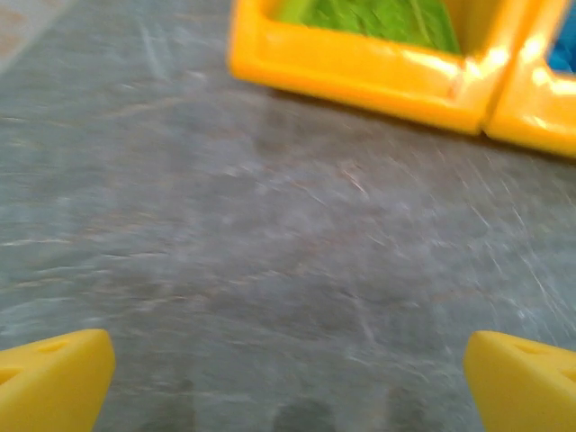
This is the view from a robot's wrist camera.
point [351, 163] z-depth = 17.7 cm.
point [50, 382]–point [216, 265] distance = 8.1 cm.
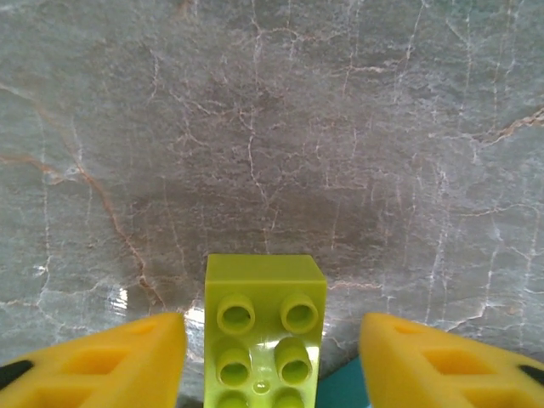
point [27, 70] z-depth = 8.4 cm.
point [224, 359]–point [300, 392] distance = 2.6 cm.
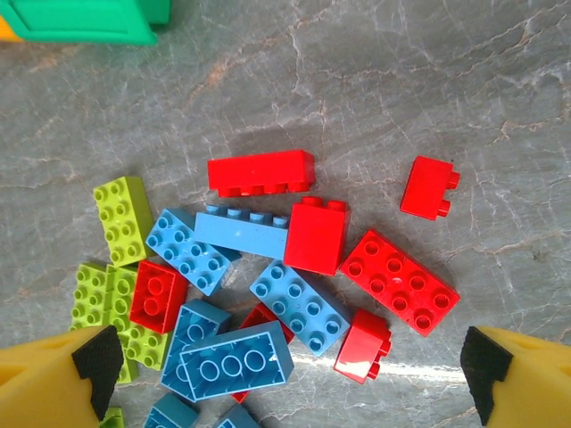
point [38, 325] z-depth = 31.9 cm.
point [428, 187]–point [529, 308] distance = 9.7 cm.
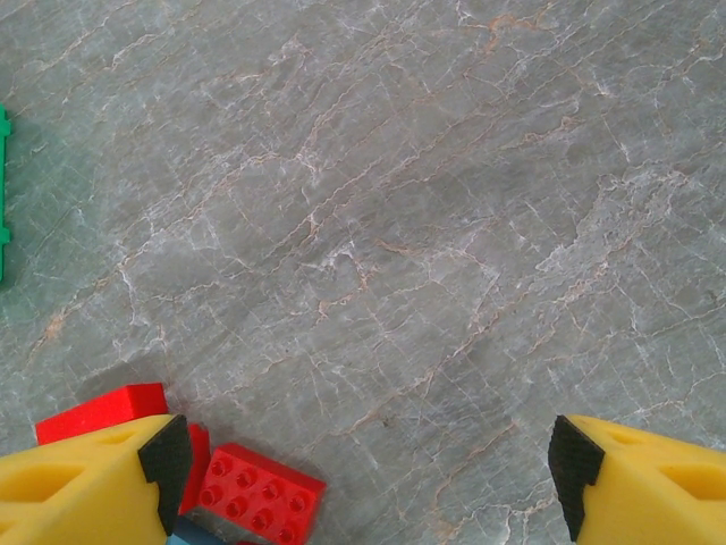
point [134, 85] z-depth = 33.4 cm.
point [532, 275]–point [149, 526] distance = 22.3 cm.
